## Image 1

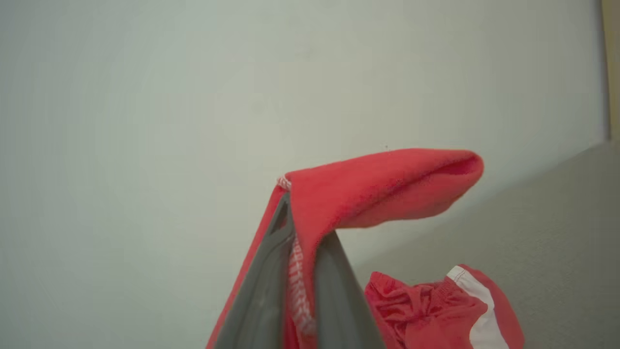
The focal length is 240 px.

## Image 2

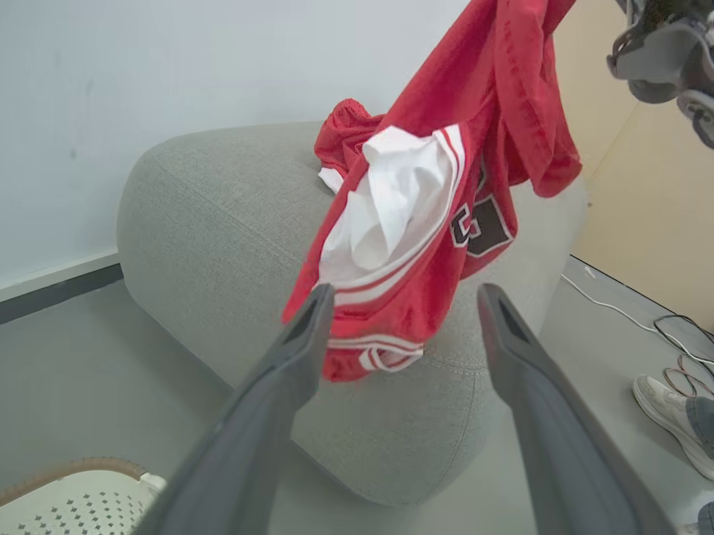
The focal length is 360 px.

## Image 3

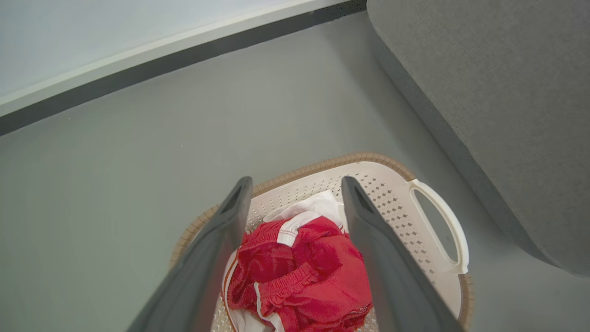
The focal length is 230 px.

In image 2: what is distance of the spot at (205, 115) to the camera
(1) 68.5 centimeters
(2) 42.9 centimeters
1
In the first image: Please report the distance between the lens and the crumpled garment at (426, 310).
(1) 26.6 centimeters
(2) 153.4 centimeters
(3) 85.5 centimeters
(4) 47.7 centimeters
1
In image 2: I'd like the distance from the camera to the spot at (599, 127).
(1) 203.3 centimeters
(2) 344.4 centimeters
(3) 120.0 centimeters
3
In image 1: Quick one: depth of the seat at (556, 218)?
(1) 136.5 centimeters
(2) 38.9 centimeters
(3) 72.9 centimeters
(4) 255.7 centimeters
2
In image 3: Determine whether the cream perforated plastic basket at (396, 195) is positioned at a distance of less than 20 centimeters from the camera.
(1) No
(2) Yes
1
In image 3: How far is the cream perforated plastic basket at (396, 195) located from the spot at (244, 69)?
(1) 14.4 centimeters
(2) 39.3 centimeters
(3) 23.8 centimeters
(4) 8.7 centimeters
2
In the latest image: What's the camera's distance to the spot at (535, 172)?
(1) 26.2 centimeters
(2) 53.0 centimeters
1
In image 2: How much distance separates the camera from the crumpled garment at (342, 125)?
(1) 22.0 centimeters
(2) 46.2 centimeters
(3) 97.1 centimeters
2
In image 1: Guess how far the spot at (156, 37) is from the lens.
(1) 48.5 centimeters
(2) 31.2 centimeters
1
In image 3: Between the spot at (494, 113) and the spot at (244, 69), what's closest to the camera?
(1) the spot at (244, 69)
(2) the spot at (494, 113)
2
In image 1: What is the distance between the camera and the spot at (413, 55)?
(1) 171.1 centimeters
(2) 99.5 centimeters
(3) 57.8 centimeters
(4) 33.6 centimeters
3
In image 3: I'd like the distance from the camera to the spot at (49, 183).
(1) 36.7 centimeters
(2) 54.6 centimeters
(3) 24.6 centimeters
1
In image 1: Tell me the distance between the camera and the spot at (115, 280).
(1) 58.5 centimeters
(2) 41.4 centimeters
1
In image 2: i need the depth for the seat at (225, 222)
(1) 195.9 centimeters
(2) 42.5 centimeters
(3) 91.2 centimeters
2
